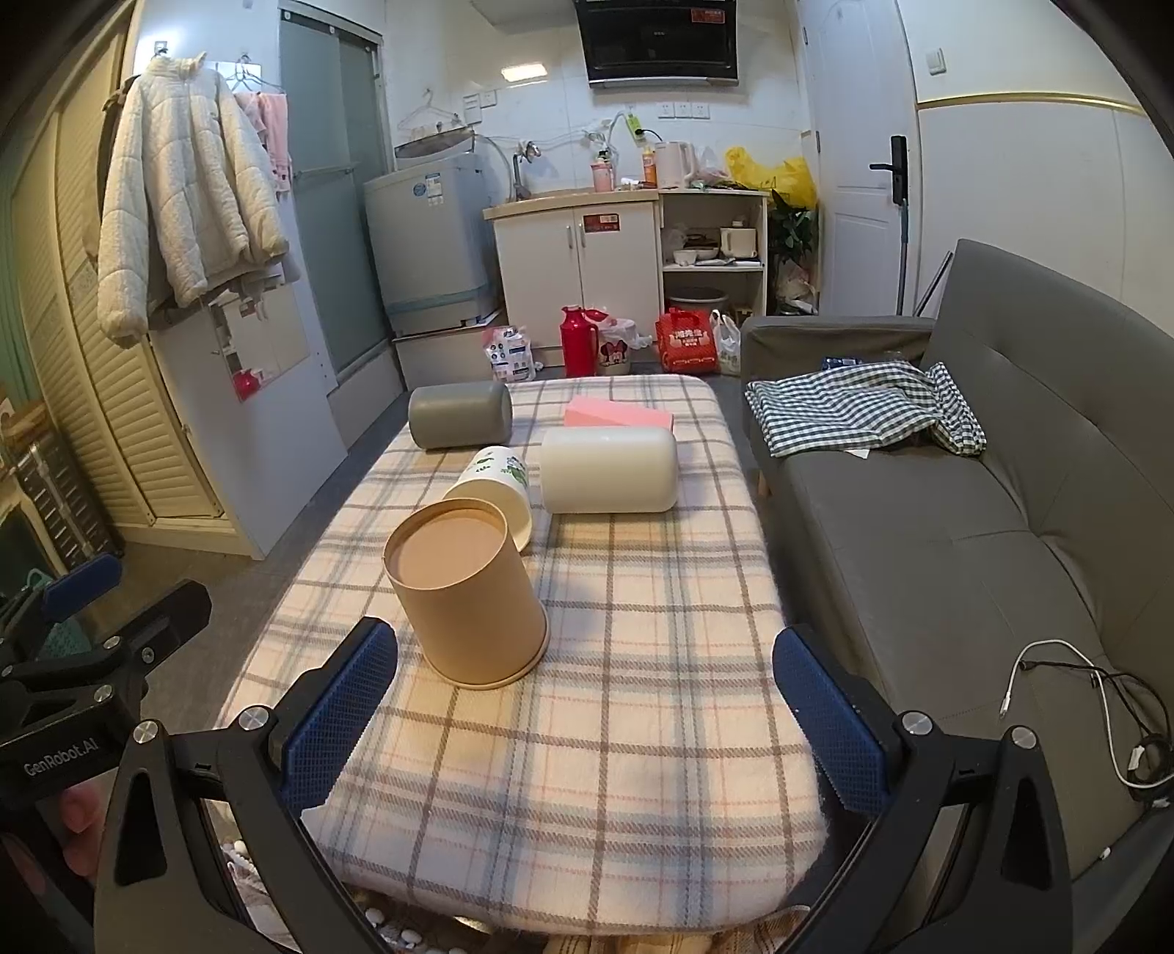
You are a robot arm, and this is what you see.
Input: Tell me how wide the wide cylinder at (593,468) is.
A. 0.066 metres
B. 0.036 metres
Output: A
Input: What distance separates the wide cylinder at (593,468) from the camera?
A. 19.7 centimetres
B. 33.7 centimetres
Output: B
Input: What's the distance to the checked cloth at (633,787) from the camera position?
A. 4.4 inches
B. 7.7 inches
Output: B
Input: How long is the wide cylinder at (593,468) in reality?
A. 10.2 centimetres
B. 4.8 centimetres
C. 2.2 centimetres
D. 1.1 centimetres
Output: A
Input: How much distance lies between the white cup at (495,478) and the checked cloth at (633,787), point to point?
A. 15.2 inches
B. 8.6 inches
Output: B
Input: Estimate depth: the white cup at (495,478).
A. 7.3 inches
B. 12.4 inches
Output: B
